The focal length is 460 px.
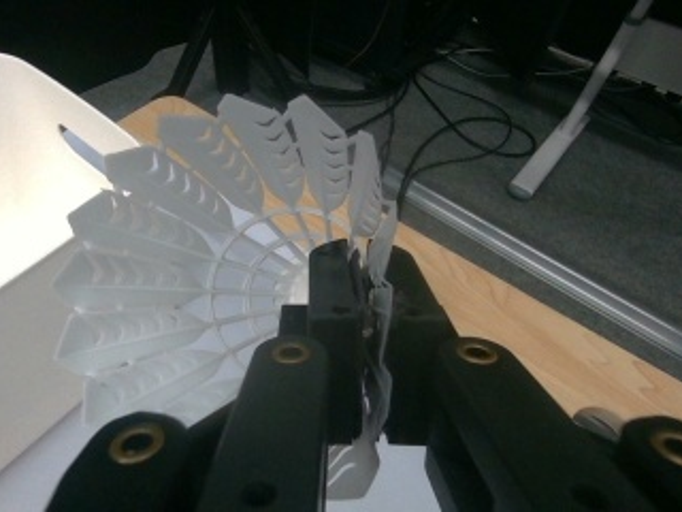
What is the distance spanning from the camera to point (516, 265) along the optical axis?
122.5cm

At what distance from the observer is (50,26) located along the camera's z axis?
43.17 inches

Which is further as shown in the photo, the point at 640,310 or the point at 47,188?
the point at 640,310

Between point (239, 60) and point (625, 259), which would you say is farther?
point (239, 60)

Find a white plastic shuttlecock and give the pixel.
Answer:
[212,284]

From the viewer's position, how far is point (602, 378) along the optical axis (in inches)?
14.98

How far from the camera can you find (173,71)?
150.7 centimetres

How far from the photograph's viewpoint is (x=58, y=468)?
10.85 inches

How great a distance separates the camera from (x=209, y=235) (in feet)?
0.551

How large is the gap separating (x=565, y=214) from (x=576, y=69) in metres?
0.751

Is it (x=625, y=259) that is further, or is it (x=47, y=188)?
(x=625, y=259)

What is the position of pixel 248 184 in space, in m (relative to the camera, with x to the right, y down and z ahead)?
(-0.033, -0.026, 0.165)

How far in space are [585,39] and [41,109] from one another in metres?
1.988

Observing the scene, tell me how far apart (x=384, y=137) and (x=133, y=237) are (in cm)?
140.7

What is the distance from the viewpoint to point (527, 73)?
4.903ft

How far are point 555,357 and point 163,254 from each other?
0.337 m

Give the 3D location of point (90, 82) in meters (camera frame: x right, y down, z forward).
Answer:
(-0.713, -0.495, 1.266)

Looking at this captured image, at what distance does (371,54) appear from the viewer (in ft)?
4.685
